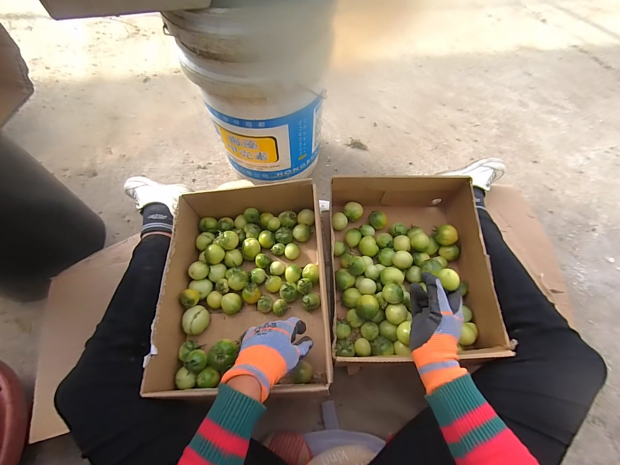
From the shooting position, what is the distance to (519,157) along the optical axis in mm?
880

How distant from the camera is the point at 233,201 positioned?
22.96 inches

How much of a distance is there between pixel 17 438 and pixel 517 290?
33.43 inches

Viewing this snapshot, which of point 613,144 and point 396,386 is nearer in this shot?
point 396,386

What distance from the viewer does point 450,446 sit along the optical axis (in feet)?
1.098

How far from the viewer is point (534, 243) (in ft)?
2.026

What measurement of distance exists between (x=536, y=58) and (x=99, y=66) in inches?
67.45

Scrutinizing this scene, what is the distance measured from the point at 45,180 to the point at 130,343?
15.59 inches

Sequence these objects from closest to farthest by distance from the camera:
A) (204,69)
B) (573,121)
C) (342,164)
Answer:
(204,69) < (342,164) < (573,121)

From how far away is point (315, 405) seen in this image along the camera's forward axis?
0.522m

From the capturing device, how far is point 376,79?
1.048 meters

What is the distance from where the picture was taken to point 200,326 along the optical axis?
20.05 inches

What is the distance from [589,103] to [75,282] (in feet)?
5.316

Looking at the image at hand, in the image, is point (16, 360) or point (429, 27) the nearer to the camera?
point (16, 360)

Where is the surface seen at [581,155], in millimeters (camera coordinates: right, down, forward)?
(851, -243, 880)

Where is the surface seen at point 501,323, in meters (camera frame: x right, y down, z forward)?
(0.294, 0.140, 0.431)

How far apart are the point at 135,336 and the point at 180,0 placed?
0.502 m

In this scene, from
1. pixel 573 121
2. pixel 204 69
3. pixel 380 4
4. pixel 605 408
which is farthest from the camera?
pixel 380 4

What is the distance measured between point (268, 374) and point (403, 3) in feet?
6.030

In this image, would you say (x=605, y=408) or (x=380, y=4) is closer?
(x=605, y=408)

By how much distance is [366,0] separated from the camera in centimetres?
148.7

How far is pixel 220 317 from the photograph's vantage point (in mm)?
540

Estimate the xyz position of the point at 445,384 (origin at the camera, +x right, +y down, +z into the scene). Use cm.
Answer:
(17.2, 19.2, 35.5)
